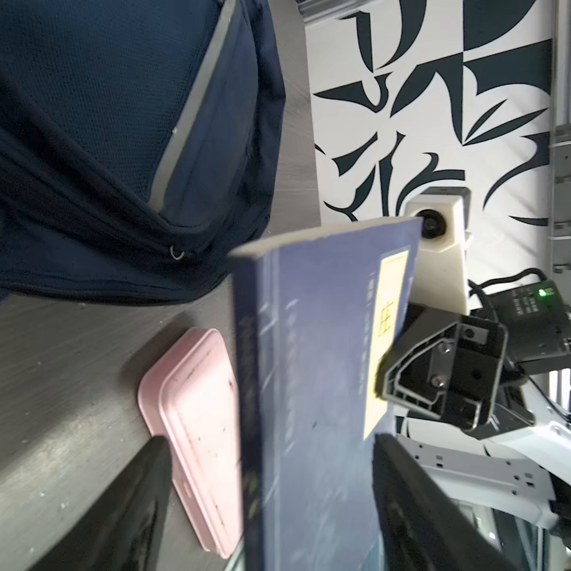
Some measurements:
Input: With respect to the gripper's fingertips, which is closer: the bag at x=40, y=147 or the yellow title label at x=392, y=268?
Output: yellow title label
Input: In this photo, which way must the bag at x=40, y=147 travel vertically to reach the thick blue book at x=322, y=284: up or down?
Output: down
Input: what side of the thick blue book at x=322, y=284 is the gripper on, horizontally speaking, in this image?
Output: left
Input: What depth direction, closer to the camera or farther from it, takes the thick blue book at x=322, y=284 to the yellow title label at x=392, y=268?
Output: farther
